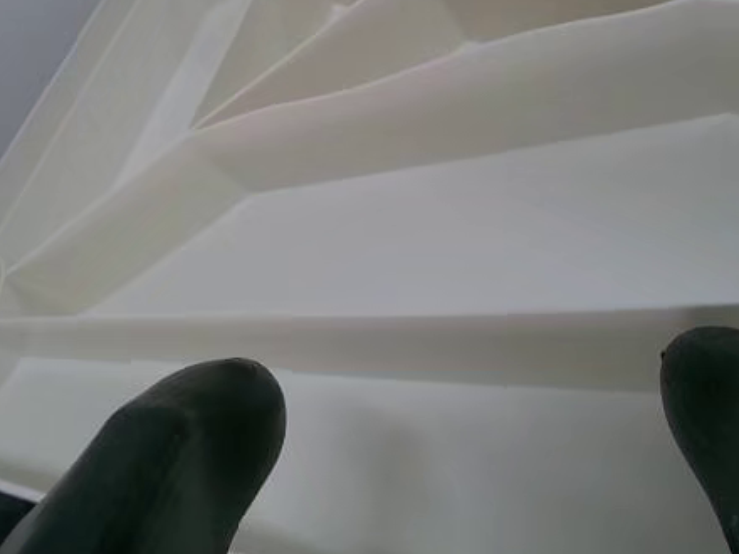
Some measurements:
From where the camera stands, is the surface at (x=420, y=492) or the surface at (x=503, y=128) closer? surface at (x=420, y=492)
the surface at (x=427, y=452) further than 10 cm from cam yes
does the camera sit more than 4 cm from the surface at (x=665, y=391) yes
